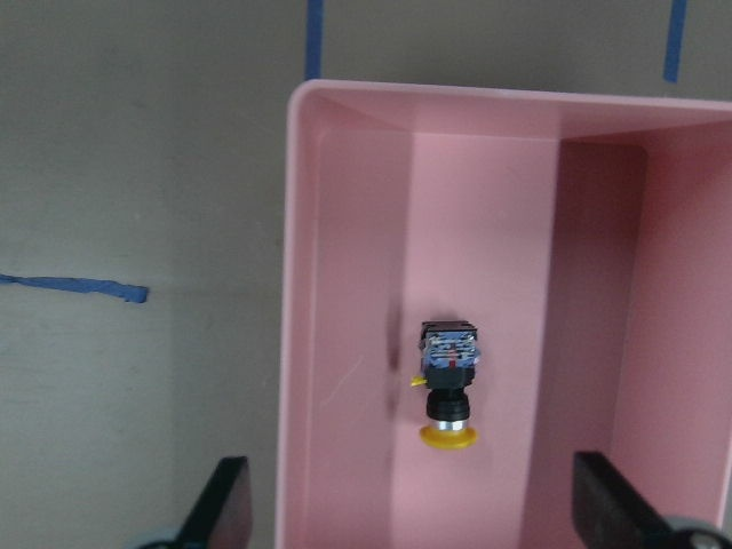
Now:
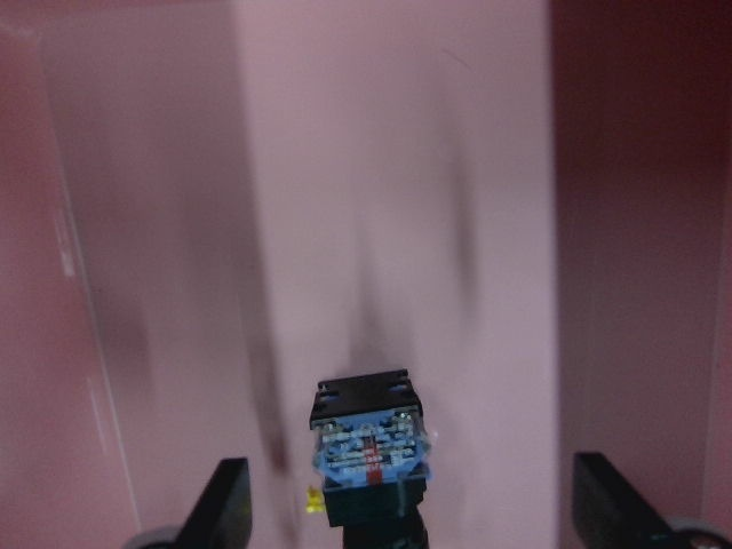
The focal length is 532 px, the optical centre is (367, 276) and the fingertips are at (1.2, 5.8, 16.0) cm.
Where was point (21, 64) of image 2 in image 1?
[315, 150]
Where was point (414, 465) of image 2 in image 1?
[472, 361]
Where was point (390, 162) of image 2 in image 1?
[475, 217]
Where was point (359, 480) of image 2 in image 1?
[445, 365]
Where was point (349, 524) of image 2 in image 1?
[435, 388]
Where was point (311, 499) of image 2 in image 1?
[414, 379]
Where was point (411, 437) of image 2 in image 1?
[473, 346]
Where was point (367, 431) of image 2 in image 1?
[453, 340]
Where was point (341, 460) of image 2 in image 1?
[437, 353]
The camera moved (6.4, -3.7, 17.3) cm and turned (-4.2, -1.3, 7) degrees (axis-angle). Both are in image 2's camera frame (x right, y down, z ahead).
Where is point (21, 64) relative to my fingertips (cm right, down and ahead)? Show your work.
Match in image 1: (315, 150)
Lens distortion: small
Corrected for the turn = (315, 150) rotated by (4.2, 1.3, -7) degrees = (309, 115)
Disparity in x = 309 - 21 = 288 px
Pixels from centre = 309 - 367 = -58 px
Depth = (focal length * move right - pixels from centre * move ahead) / disparity = (532 * 6.4 - (-58) * 17.3) / 288 = (3404.8 - (-1003.4)) / 288 = 4408.2 / 288 = 15.3 cm
Right of the camera = (x - centre x) * depth / focal length = (21 - 367) * 15.3 / 532 = -10.0 cm
Down from the camera = (y - centre y) * depth / focal length = (64 - 276) * 15.3 / 532 = -6.1 cm
From the fingertips = (right, down, depth) - fingertips = (-10.0, -6.1, 15.3) - (1.2, 5.8, 16.0) = (-11.2, -11.9, -0.7) cm
Is that point where the fingertips would close? no
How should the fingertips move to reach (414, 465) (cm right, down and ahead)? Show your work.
Match in image 1: (472, 361)
Lens distortion: small
Corrected for the turn = (472, 361) rotated by (4.2, 1.3, -7) degrees = (491, 308)
Disparity in y = 308 - 465 = -157 px
Pixels from centre = 308 - 276 = 32 px
Depth = (focal length * move down - pixels from centre * move ahead) / disparity = (532 * (-3.7) - 32 * 17.3) / (-157) = (-1968.4 - 553.6) / (-157) = -2522 / (-157) = 16.1 cm
Right of the camera = (x - centre x) * depth / focal length = (414 - 367) * 16.1 / 532 = 1.4 cm
Down from the camera = (y - centre y) * depth / focal length = (465 - 276) * 16.1 / 532 = 5.7 cm
From the fingertips = (right, down, depth) - fingertips = (1.4, 5.7, 16.1) - (1.2, 5.8, 16.0) = (0.2, -0.1, 0.1) cm
Is that point where the fingertips would close? yes
